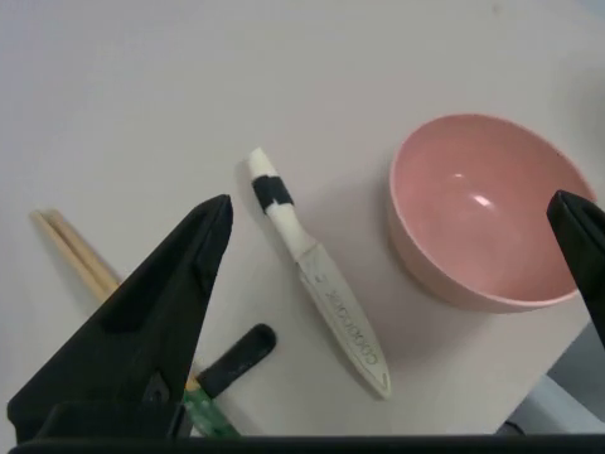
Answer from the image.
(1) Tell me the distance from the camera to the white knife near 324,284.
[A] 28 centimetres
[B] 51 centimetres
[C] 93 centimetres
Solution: [A] 28 centimetres
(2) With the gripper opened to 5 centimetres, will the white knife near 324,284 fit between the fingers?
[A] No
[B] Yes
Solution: [B] Yes
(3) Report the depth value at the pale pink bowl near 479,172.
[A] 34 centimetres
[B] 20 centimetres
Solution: [A] 34 centimetres
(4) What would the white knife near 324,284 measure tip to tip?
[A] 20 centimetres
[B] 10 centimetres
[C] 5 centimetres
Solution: [A] 20 centimetres
